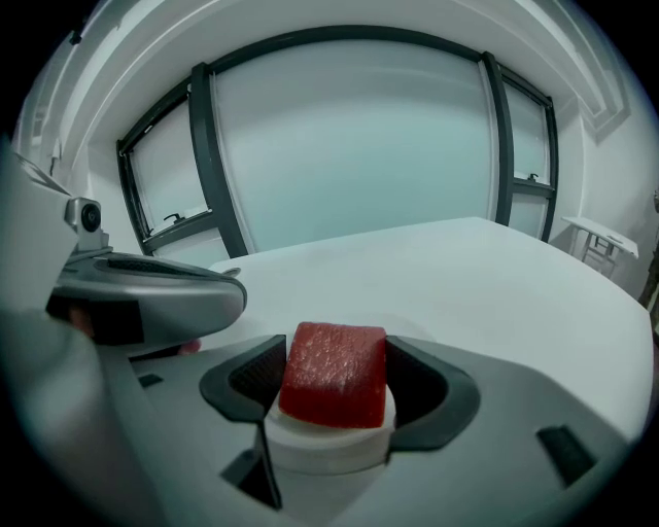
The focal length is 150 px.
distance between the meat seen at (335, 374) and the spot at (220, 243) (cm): 98.9
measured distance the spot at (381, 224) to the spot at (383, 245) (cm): 52.8
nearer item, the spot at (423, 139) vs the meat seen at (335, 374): meat seen at (335, 374)
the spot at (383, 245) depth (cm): 35.5
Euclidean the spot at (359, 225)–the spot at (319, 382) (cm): 81.9
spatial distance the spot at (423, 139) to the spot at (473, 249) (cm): 72.5
